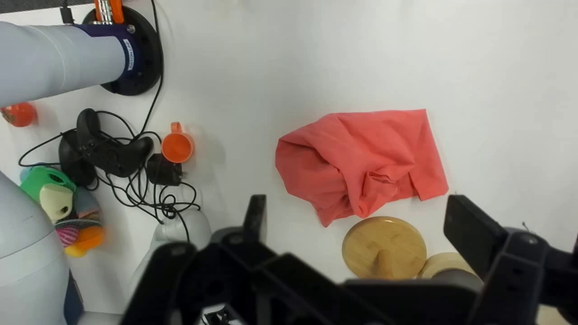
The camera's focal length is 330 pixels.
Measure the width of the orange garment from the image. No need to be exact. Answer: 7 inches
How far does the orange garment extend at its longest? No need to be exact. Answer: 10 inches
What's the range from the camera to the orange cup? No need to be exact. Answer: 25 inches
